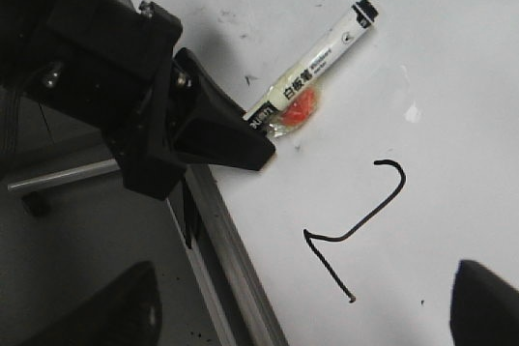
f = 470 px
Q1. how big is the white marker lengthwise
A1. ~0.098 m

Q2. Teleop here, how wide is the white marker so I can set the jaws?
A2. ~0.015 m

